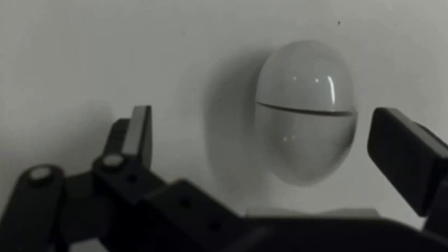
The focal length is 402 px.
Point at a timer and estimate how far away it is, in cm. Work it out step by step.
Position in the image: (306, 141)
Opposite edges: (294, 42), (314, 182)
Apparent size = sqrt((314 - 294)^2 + (182 - 42)^2) = 141 px
Actual size: about 5.8 cm
Distance = focal length * actual size / apparent size = 402 * 5.8 / 141 = 16.5 cm
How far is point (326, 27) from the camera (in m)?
0.187
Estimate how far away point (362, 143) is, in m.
0.196
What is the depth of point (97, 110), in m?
0.179
